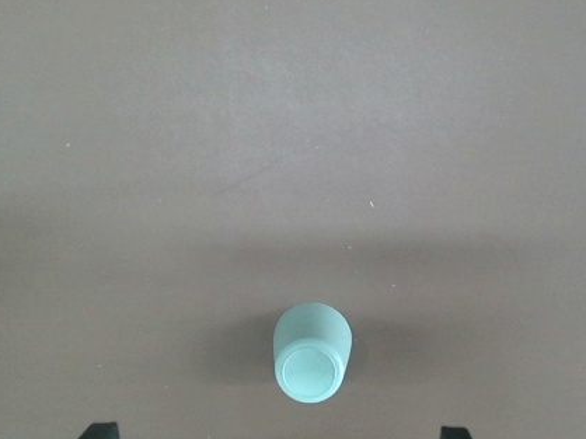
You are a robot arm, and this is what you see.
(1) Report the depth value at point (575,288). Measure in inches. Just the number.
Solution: 19.6
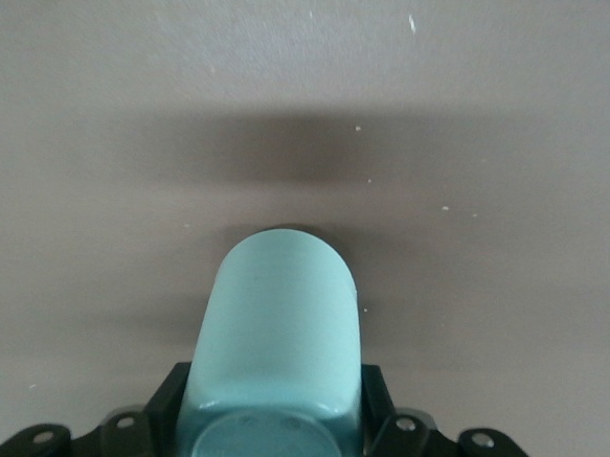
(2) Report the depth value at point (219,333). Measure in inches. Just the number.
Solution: 5.4
